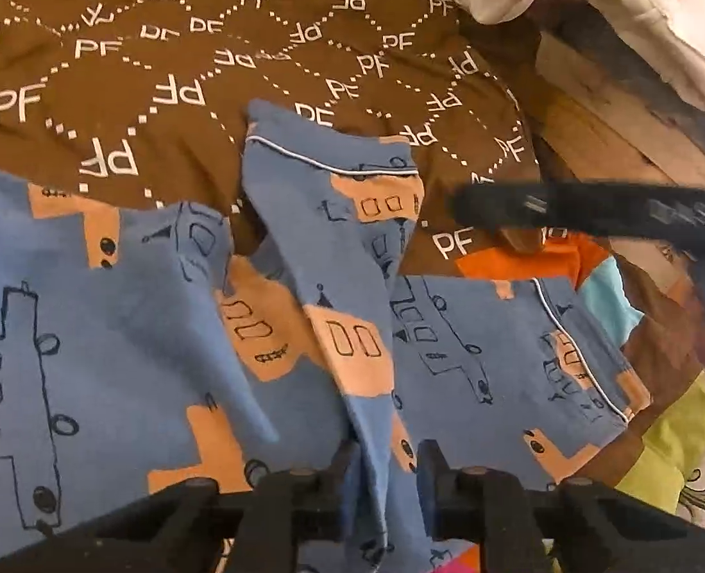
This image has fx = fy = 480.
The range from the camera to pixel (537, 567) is 0.06m.
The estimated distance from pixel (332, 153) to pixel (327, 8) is 0.24m.
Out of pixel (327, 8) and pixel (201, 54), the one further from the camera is pixel (327, 8).
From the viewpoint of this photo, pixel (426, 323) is 0.28m away.
